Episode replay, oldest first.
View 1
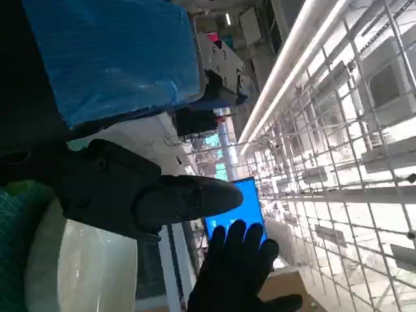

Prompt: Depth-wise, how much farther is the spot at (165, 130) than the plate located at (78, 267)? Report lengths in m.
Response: Approx. 1.85 m

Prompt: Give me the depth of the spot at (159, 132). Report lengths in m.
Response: Approx. 2.23 m

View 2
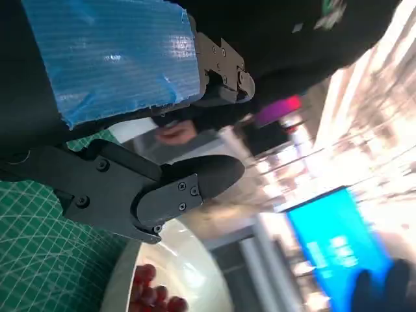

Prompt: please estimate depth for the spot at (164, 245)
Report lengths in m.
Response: Approx. 0.37 m

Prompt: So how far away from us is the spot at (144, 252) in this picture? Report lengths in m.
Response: Approx. 0.34 m

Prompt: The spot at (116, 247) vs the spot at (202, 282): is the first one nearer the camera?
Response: Yes

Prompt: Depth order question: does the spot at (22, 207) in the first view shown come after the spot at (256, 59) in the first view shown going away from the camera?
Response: No

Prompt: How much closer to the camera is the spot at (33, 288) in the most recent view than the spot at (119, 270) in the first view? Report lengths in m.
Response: 0.28 m

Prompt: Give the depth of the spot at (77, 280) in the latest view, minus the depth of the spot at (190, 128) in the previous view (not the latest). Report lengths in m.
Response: -2.15 m

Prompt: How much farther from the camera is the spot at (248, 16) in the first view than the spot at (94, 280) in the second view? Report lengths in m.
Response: 4.51 m

